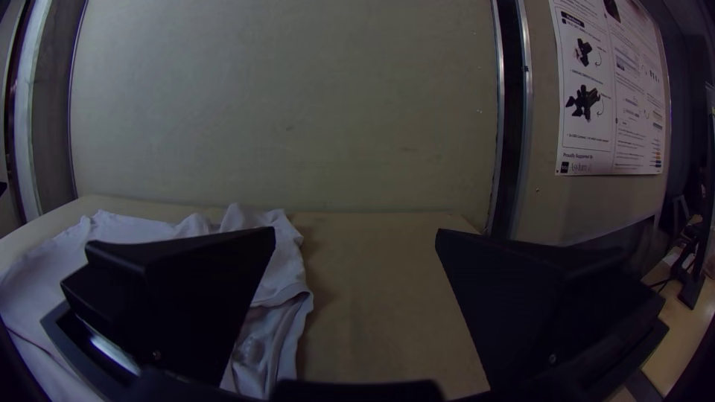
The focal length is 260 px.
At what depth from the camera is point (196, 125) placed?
53.9cm

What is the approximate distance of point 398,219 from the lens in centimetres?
52.4

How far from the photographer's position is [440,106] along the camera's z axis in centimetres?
54.5

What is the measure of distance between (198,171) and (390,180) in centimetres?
47.6

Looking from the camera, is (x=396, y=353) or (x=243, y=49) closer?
(x=396, y=353)

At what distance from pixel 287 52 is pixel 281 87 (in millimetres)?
82

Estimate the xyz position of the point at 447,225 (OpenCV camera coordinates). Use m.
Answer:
(0.186, 0.113, 0.493)

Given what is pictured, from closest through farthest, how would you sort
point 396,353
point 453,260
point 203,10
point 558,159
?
point 453,260
point 396,353
point 203,10
point 558,159

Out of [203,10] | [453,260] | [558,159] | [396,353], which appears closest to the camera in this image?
[453,260]

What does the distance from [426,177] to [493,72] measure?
0.313 m

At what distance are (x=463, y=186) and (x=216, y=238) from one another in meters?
0.593

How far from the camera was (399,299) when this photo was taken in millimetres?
277

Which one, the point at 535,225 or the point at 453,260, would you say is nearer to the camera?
the point at 453,260

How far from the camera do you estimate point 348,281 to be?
0.313 metres

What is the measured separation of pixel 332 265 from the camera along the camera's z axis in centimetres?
35.1

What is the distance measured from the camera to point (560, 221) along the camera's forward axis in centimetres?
60.1

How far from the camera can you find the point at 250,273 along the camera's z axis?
82 millimetres

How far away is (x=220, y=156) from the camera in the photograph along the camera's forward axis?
555 mm

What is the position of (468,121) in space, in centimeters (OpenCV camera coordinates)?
(26.3, -11.3, 55.2)

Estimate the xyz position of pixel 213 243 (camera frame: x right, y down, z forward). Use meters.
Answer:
(-0.042, 0.021, 0.064)

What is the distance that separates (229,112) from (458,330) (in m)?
0.599

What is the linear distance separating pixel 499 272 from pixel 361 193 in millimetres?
516

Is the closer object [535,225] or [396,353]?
[396,353]
